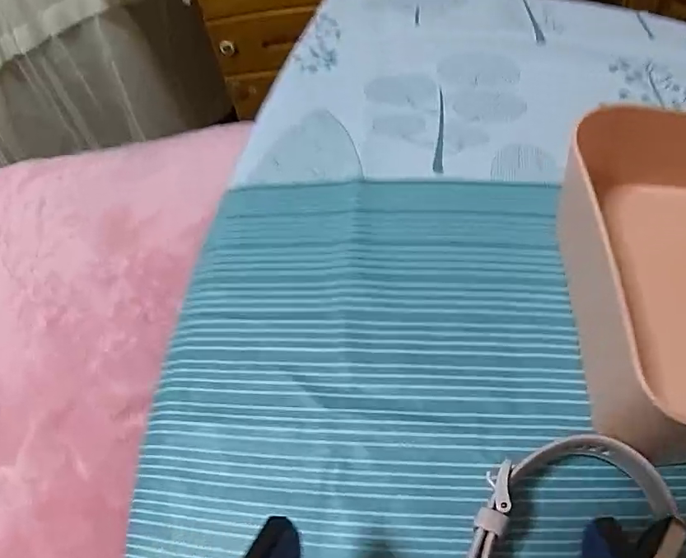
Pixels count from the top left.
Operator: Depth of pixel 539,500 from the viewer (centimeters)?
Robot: 13.5 centimeters.
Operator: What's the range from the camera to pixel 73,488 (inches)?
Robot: 12.1 inches.
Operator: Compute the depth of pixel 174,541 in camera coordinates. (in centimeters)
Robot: 15.1 centimeters.
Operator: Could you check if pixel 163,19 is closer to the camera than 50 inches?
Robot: Yes.
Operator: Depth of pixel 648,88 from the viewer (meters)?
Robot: 0.241 meters.
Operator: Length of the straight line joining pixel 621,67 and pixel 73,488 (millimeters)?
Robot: 451 millimeters.
